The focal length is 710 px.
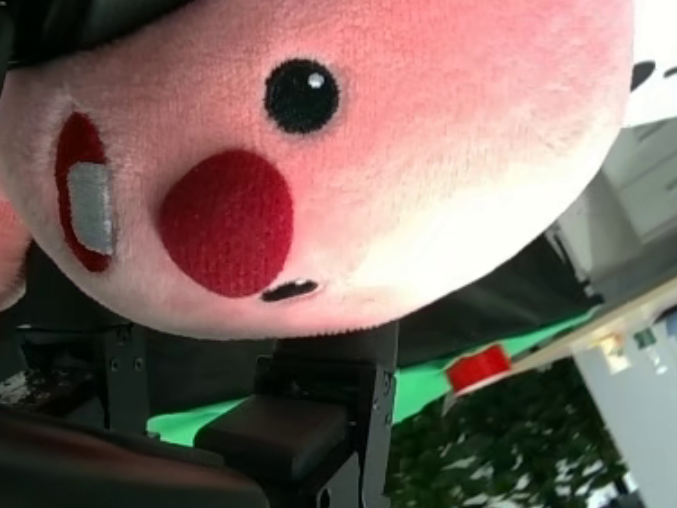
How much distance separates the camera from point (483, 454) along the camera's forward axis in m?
4.52

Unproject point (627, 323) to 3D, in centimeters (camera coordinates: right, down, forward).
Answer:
(83.0, 20.2, 209.1)

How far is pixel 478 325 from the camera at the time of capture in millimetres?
988

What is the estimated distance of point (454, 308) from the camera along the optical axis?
0.98 m

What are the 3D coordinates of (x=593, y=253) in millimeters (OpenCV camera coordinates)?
(702, 0, 2019)

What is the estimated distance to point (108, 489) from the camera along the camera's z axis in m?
0.07

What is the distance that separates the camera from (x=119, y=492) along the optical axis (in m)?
0.07

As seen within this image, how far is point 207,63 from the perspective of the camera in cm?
8.7

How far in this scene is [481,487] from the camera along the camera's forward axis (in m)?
4.46

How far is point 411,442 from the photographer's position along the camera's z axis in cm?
445.0

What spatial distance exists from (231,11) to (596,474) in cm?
510.5

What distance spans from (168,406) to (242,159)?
717mm

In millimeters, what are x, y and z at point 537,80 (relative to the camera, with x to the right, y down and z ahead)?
(26, -23, 97)

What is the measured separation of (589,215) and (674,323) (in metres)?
0.40

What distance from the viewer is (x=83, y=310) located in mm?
123
